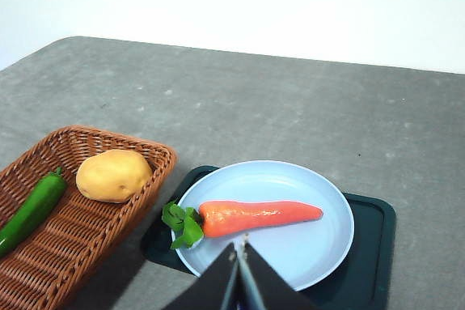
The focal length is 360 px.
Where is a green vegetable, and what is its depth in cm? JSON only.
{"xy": [48, 191], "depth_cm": 43.6}
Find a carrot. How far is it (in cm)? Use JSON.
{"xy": [218, 218], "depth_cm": 38.8}
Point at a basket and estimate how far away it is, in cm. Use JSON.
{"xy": [23, 291], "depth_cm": 37.2}
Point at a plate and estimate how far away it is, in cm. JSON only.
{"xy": [302, 251], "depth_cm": 39.0}
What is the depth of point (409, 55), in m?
0.672
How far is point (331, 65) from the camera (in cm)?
72.1
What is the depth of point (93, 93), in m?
0.703
